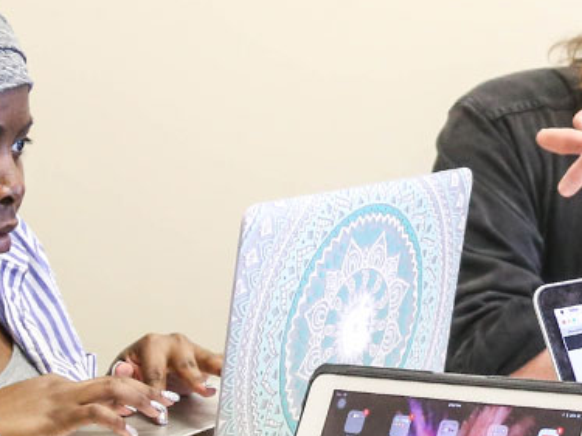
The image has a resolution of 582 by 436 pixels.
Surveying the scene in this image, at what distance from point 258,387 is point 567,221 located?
101 cm

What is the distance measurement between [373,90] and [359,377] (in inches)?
68.0

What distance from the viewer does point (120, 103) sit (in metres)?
2.84

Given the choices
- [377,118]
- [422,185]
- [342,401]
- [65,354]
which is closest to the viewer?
[342,401]

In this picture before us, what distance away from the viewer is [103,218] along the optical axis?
2886 millimetres

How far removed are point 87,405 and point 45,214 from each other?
4.79ft

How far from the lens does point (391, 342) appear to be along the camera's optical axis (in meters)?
1.32

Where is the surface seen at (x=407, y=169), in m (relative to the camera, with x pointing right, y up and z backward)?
(0.21, 0.09, -2.81)

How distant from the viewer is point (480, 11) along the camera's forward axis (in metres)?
2.74

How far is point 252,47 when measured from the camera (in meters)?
2.80

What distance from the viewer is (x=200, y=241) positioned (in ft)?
9.40

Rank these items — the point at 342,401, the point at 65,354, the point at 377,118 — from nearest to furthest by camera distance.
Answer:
the point at 342,401 → the point at 65,354 → the point at 377,118

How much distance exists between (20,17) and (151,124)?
0.28m

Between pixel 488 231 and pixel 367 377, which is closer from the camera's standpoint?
pixel 367 377

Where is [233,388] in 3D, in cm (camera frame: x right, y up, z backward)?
(-4, -13, -121)

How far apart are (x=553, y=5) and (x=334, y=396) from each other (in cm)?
175

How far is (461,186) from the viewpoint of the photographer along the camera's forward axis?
1327 millimetres

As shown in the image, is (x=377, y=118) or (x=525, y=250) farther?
(x=377, y=118)

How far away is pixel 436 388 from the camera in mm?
1059

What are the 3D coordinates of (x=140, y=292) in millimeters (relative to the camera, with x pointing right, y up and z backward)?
(-267, -137, -2892)

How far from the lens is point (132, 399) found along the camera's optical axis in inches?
58.5

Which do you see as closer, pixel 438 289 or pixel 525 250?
pixel 438 289

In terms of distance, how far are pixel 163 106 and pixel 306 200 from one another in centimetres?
166
